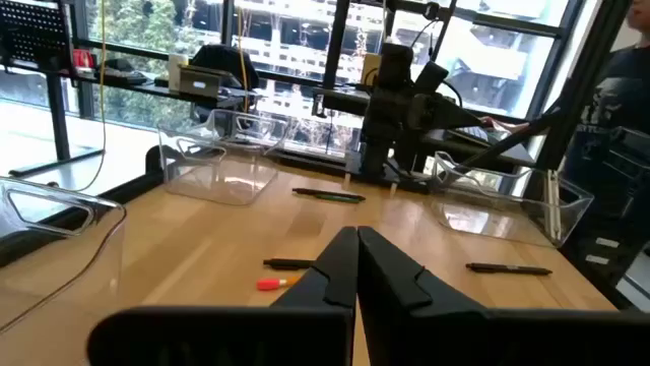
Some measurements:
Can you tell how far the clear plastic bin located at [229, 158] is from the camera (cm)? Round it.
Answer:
About 56 centimeters
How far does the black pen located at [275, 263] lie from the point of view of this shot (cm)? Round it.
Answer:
About 43 centimeters
